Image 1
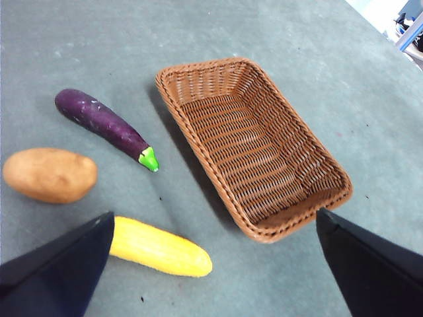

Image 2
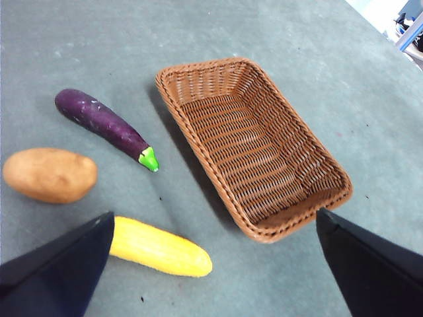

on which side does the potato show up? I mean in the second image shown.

left

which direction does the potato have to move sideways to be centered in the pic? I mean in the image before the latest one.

right

